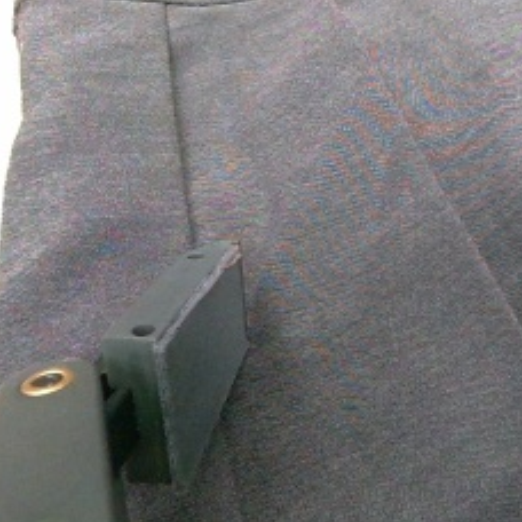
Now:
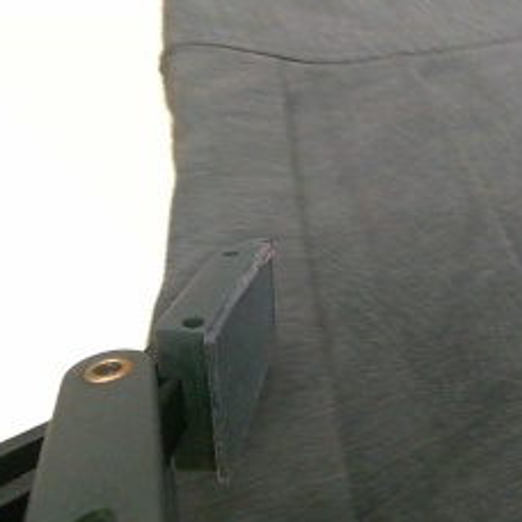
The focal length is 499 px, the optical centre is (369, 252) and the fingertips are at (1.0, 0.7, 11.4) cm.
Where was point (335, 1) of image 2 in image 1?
out of view
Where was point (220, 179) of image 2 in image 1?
[72, 158]
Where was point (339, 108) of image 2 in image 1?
[239, 54]
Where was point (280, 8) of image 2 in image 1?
out of view
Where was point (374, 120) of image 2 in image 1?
[282, 63]
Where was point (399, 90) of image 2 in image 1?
[312, 22]
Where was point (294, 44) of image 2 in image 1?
out of view
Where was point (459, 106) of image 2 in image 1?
[387, 31]
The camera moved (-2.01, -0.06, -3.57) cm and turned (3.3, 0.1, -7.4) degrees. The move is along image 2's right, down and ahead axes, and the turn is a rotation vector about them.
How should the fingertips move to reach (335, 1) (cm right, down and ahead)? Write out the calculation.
Match in image 1: out of view, so can't triangulate
Depth by eye ≈ 21.9 cm
Right of the camera = (x - centre x) · depth / focal length = (335 - 369) · 21.9 / 499 = -1.5 cm
Down from the camera = (y - centre y) · depth / focal length = (1 - 252) · 21.9 / 499 = -11.0 cm
From the fingertips = (right, down, depth) - fingertips = (-1.5, -11.0, 21.9) - (1.0, 0.7, 11.4) = (-2.5, -11.7, 10.5) cm
Would the fingertips close on that exact spot? no
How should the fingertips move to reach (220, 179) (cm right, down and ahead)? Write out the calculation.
Match in image 1: (72, 158)
Lens distortion: small
With the camera's turn undone = (72, 158) rotated by (-3.3, -0.1, 7.4) degrees = (87, 150)
Disparity in x = 87 - 220 = -133 px
Pixels from centre = 87 - 369 = -282 px
Depth = (focal length · move right - pixels from centre · move ahead) / disparity = (499 · (-2.01) - (-282) · (-3.57)) / (-133) = (-1002.99 - 1006.74) / (-133) = -2009.73 / (-133) = 15.1 cm
Right of the camera = (x - centre x) · depth / focal length = (220 - 369) · 15.1 / 499 = -4.5 cm
Down from the camera = (y - centre y) · depth / focal length = (179 - 252) · 15.1 / 499 = -2.2 cm
From the fingertips = (right, down, depth) - fingertips = (-4.5, -2.2, 15.1) - (1.0, 0.7, 11.4) = (-5.5, -2.9, 3.7) cm
Would the fingertips close on that exact spot? no
